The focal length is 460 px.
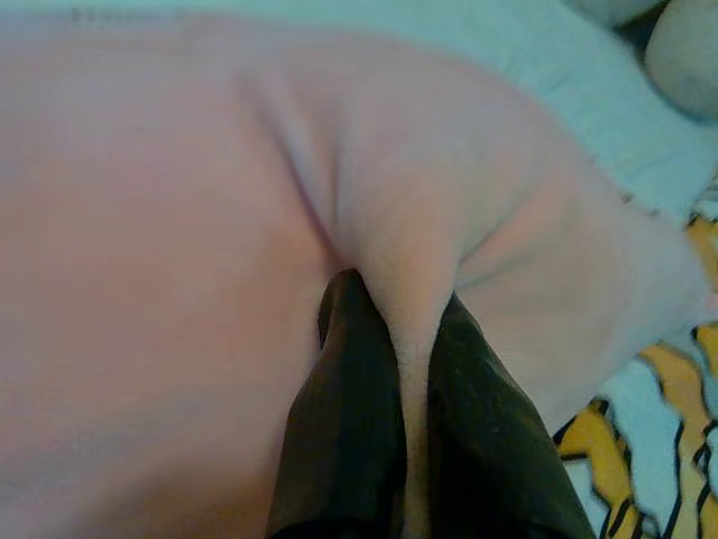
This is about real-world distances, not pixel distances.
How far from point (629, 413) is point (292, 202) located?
308 mm

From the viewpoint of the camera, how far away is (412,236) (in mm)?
79

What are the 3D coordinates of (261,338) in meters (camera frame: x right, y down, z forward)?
(-0.020, 0.014, 0.093)

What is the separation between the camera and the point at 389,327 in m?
0.070

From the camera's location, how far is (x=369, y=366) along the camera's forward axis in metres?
0.064

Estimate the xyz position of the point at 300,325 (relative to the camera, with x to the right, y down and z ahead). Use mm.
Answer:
(-12, 12, 96)

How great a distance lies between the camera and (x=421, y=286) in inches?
2.86

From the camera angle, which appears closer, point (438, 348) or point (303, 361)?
point (438, 348)

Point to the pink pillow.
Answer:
(168, 225)

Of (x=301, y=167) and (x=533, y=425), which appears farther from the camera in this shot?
(x=301, y=167)

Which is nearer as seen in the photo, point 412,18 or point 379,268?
point 379,268

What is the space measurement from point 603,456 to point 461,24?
50.9cm

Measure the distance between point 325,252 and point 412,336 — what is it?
1.66 inches

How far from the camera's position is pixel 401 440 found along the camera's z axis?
5.8cm

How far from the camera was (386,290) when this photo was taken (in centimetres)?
7.4

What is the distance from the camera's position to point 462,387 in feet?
0.200

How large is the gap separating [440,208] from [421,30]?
500 millimetres

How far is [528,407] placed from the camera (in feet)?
0.202
